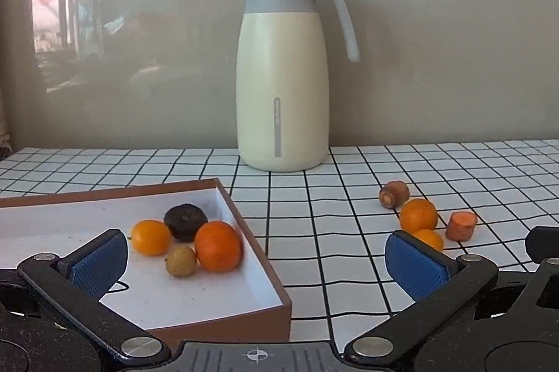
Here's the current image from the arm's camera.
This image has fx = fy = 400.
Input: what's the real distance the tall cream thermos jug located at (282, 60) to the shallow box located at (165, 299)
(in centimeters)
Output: 33.1 cm.
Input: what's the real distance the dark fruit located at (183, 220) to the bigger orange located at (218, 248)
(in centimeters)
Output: 7.4 cm.
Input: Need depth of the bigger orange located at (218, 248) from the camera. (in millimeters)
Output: 304 mm.
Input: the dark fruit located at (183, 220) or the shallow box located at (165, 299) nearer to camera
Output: The shallow box.
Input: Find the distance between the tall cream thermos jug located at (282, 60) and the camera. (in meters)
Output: 0.504 m.
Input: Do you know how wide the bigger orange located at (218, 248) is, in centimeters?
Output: 3.8 cm.
